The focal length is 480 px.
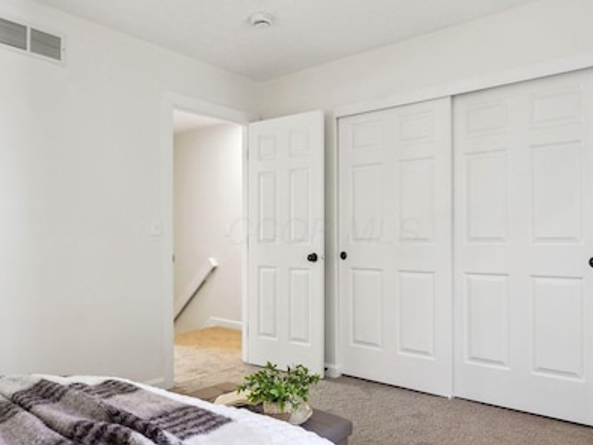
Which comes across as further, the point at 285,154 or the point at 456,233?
the point at 285,154

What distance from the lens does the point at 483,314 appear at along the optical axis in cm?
307

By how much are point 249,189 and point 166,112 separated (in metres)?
0.96

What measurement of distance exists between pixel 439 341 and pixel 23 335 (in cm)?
256

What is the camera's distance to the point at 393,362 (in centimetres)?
345

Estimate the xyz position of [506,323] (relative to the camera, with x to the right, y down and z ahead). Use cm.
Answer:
(133, 64, 296)

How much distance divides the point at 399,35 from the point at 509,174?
122 cm

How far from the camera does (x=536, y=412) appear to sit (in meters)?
2.82

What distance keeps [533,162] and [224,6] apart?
2.09 metres

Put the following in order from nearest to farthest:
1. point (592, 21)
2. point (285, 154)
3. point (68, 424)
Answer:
point (68, 424)
point (592, 21)
point (285, 154)

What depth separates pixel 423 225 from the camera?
131 inches

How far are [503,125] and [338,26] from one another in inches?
49.0

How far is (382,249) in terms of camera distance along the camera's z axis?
3.53m

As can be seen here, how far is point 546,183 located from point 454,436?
5.10 feet

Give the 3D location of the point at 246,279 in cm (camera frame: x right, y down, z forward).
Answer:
(-43, 50, 422)

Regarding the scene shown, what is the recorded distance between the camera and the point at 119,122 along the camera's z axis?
10.9 ft

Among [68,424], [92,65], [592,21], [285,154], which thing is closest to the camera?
[68,424]

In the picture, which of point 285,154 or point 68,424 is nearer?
point 68,424

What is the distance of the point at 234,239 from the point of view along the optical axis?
5.77 metres

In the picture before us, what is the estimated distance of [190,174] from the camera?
6272mm

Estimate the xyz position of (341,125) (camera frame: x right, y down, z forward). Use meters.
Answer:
(0.36, -0.75, 3.77)

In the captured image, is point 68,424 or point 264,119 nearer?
point 68,424

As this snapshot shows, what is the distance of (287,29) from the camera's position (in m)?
3.23
